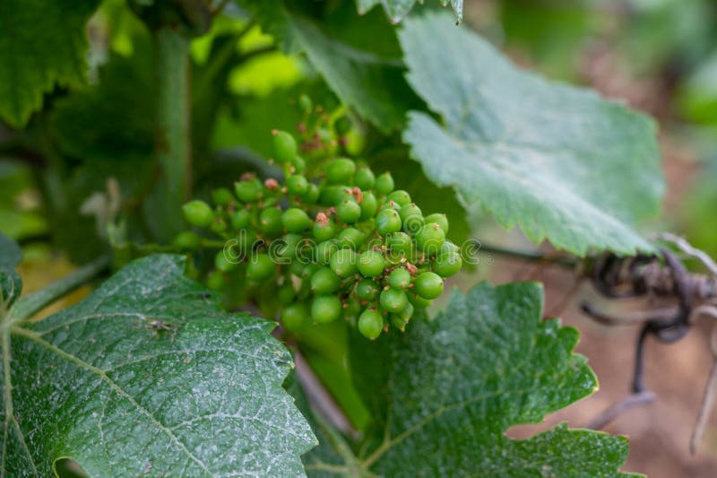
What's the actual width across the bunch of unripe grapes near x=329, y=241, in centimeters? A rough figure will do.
5 centimeters.
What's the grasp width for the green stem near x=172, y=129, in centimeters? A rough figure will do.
1 centimeter.
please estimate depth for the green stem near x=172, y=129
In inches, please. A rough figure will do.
13 inches.
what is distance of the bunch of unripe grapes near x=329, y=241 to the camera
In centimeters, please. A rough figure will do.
27 centimeters.
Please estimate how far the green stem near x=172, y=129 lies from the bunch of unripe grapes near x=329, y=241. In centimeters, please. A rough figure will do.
9 centimeters.
